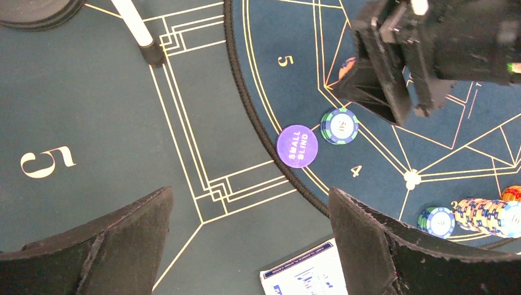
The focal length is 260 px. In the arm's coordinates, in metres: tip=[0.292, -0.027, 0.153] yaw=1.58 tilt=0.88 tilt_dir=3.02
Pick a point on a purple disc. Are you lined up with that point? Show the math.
Purple disc: pixel (297, 142)
Going straight down, the gripper lands at: (235, 175)
Gap right in the picture ≈ 0.067 m
Gap up in the picture ≈ 0.035 m
Picture right, in the arm's axes = (cos(yaw), sin(yaw)) = (cos(1.58), sin(1.58)) = (-0.009, 1.000)
Picture up, in the arm's axes = (-sin(yaw), cos(yaw)) = (-1.000, -0.009)
Move = gap right · picture right + gap up · picture up = 0.067 · (-0.009, 1.000) + 0.035 · (-1.000, -0.009) = (-0.036, 0.067) m
Goal = tip + move = (0.292, -0.027) + (-0.036, 0.067) = (0.256, 0.040) m
Length of the move = √((-0.036)² + 0.067²) = 0.076 m
Lined up (within 0.02 m)? 0.076 ≥ 0.02, so no
